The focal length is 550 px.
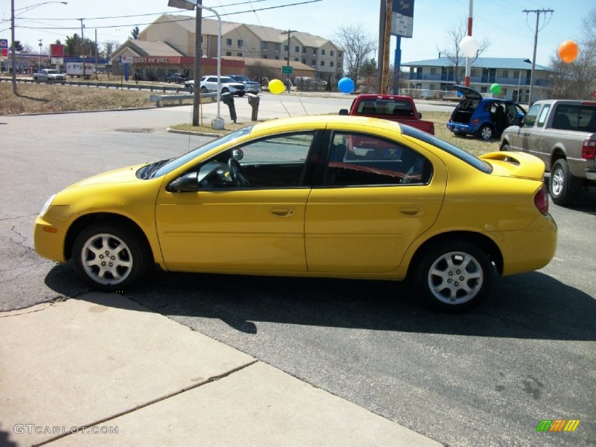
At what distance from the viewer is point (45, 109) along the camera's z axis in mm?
41031

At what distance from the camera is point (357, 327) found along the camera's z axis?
14.0 ft

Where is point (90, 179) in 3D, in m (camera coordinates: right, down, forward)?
(-1.95, -0.41, 5.15)

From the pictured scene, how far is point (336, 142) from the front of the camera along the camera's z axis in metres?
4.58

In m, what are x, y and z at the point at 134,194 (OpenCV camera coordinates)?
(-1.38, -0.25, 4.62)

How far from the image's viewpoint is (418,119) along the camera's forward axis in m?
12.9

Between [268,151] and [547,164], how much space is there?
23.1 ft

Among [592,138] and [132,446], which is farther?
[592,138]

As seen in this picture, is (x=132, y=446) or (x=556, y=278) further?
(x=556, y=278)

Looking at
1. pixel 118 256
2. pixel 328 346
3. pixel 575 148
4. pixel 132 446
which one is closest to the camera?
pixel 132 446

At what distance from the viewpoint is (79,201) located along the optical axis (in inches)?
187

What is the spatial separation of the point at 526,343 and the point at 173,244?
2905 millimetres

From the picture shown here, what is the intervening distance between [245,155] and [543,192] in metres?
2.54

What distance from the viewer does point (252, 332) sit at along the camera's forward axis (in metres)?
4.12

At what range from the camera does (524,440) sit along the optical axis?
9.68ft

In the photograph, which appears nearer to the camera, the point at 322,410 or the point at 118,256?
the point at 322,410

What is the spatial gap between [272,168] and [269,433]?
2.39 m

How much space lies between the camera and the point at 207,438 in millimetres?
2885

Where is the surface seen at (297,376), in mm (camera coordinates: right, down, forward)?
(-2, 986, 3514)

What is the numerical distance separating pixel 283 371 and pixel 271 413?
1.55ft

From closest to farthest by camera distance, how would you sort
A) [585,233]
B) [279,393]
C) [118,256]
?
[279,393] < [118,256] < [585,233]

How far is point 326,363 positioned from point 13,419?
1890mm

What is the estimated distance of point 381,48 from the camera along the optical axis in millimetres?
18938
